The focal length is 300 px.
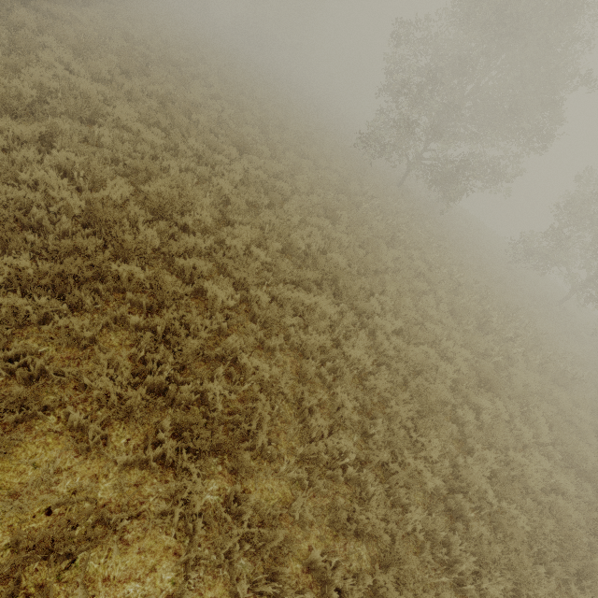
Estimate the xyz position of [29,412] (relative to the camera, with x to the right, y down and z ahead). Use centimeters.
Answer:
(-288, 121, 319)

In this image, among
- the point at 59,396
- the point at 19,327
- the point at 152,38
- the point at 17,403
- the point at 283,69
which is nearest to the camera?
the point at 17,403

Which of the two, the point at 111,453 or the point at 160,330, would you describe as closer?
the point at 111,453

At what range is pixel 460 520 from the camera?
502cm

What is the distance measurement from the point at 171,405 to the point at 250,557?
202 centimetres

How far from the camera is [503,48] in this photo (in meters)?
16.4

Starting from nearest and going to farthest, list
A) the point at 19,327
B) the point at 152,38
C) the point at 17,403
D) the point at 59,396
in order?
the point at 17,403 → the point at 59,396 → the point at 19,327 → the point at 152,38

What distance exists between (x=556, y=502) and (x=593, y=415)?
647 centimetres

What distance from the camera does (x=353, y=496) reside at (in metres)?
4.35

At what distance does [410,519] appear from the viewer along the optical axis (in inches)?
171

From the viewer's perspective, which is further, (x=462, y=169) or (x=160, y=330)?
(x=462, y=169)

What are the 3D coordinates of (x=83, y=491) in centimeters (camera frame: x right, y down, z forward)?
(-223, 200, 310)

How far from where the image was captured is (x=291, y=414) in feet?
16.3

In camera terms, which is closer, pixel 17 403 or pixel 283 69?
pixel 17 403

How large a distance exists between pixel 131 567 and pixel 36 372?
232 cm

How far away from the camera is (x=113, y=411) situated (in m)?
3.47

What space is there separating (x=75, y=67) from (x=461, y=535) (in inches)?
580

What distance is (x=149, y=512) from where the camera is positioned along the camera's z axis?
297 cm

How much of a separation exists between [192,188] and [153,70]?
1058 centimetres

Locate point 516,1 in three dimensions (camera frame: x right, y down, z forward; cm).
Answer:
(1087, -1489, 1496)

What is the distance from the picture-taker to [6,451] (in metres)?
3.02

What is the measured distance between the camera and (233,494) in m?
3.50
